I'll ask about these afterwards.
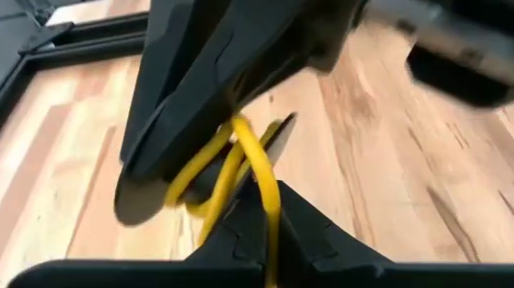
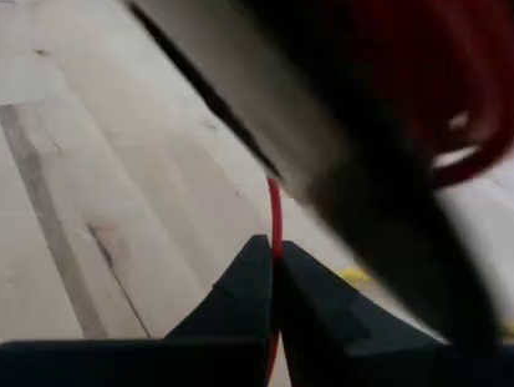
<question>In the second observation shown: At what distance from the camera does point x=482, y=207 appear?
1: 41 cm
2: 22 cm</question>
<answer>2</answer>
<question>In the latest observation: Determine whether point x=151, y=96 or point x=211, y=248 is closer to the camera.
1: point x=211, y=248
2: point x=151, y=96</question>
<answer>1</answer>
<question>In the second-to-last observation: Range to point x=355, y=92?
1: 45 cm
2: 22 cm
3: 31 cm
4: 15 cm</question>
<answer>3</answer>
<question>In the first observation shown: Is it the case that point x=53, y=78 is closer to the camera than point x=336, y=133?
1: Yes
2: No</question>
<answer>2</answer>
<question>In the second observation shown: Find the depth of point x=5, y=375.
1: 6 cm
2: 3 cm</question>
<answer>2</answer>
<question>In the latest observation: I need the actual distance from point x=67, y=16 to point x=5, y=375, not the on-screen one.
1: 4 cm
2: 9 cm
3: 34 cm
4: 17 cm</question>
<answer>3</answer>
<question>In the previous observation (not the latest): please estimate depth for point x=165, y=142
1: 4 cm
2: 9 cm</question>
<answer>2</answer>
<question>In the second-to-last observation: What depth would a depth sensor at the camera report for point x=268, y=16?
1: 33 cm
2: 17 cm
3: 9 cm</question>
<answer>3</answer>
